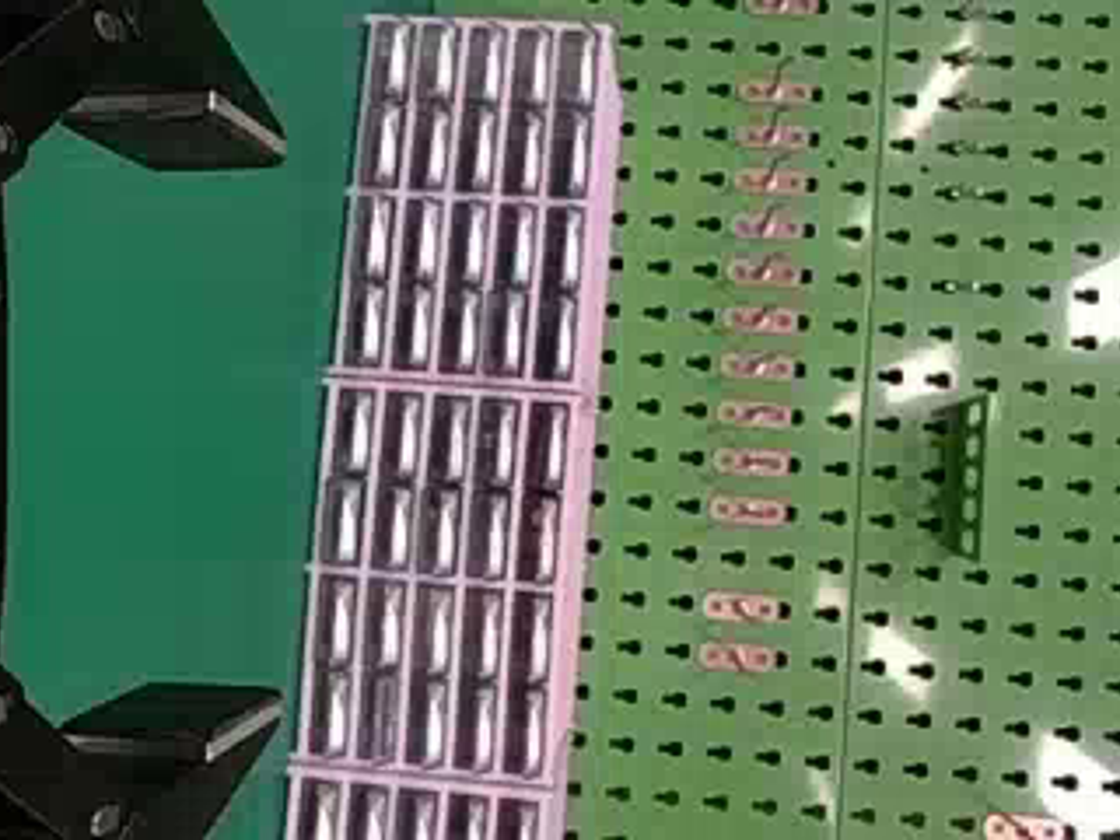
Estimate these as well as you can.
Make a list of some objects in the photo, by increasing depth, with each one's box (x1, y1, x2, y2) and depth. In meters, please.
1. silver metal part: [522, 690, 546, 777]; 0.623 m
2. silver metal part: [472, 686, 497, 774]; 0.628 m
3. silver metal part: [424, 682, 448, 766]; 0.628 m
4. silver metal part: [476, 592, 504, 679]; 0.633 m
5. silver metal part: [528, 595, 553, 682]; 0.633 m
6. silver metal part: [483, 494, 511, 581]; 0.635 m
7. silver metal part: [490, 402, 518, 486]; 0.636 m
8. silver metal part: [536, 500, 560, 584]; 0.636 m
9. silver metal part: [427, 588, 455, 676]; 0.637 m
10. silver metal part: [385, 486, 413, 570]; 0.640 m
11. silver metal part: [332, 480, 364, 564]; 0.640 m
12. silver metal part: [392, 396, 424, 480]; 0.645 m
13. silver metal part: [466, 24, 508, 105]; 0.663 m
14. silver metal part: [511, 28, 553, 105]; 0.663 m
15. silver metal part: [416, 24, 458, 102]; 0.664 m
16. silver metal part: [556, 32, 598, 108]; 0.666 m

